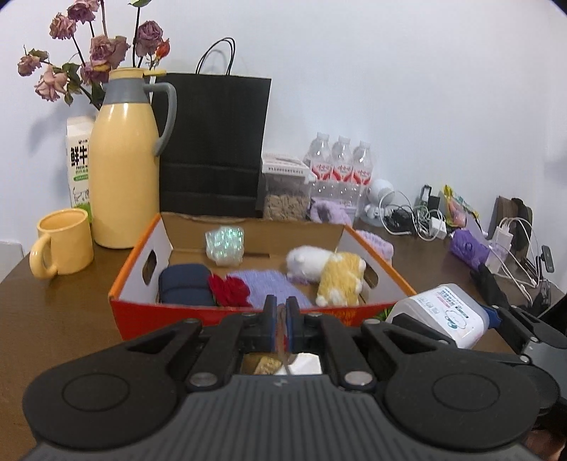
(1) Quick one: how much further out is the point at (x=469, y=118) than the point at (x=241, y=183), in inches? Just the number.
Solution: 6.2
(2) I'm trying to tell which is farther from the camera, the point at (x=427, y=265) or the point at (x=159, y=276).
Solution: point at (x=427, y=265)
(3) The point at (x=145, y=89) is less than 20 in from camera, true? True or false?
Solution: true
(4) what is distance of the point at (x=448, y=126) to the camera
Answer in inches. Just the number.
Solution: 28.7
(5) What's the range from the camera to the point at (x=356, y=388), in inches? Just the number.
Solution: 2.3
